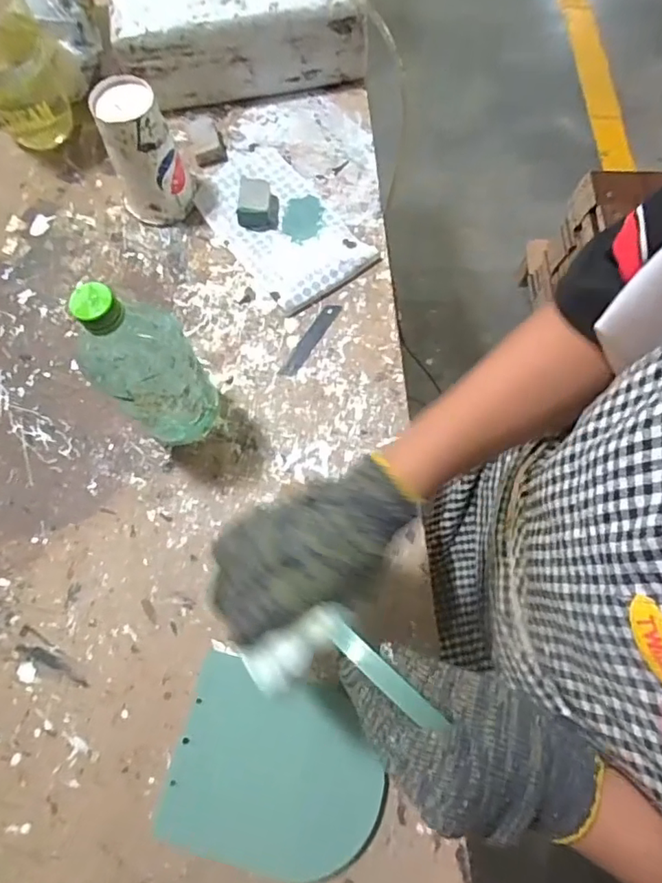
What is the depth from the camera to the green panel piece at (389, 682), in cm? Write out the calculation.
Edges: (333, 626), (440, 730)
True size across the line of sight ≈ 8.4 cm
Size in pixels = √((440 − 333)² + (730 − 626)²) = 149 px
Focal length ≈ 540 px
Depth = focal length × true size / size in pixels = 540 × 8.4 / 149 = 30.4 cm
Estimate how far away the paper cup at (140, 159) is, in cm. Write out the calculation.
Edges: (115, 75), (172, 224)
True size across the line of sight ≈ 17.0 cm
Size in pixels = √((172 − 115)² + (224 − 75)²) = 160 px
Depth = focal length × true size / size in pixels = 540 × 17.0 / 160 = 57.4 cm
